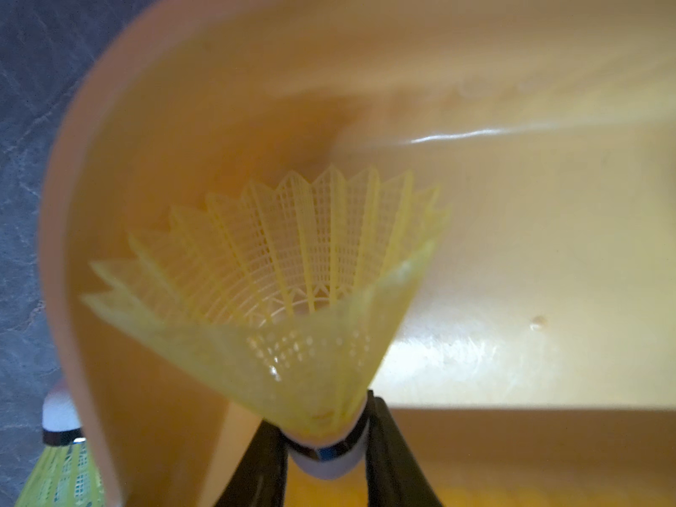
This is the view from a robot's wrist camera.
### Of the surface at 12,43 and the surface at 365,434, which has the smaller depth?
the surface at 365,434

### Where along the depth axis is the surface at 135,386, counting from the camera?
0.061 metres

### Could you tell me how far apart the surface at 148,429 and the surface at 622,235 really are?
0.150 metres

### For the surface at 508,490 and the surface at 622,235, how much farther from the camera is the first?
0.023 metres

### How far off is the surface at 148,429 from whoever took this picture?
0.065 metres

### If I'm looking through this camera, how far away is the surface at 374,428?
0.078 metres

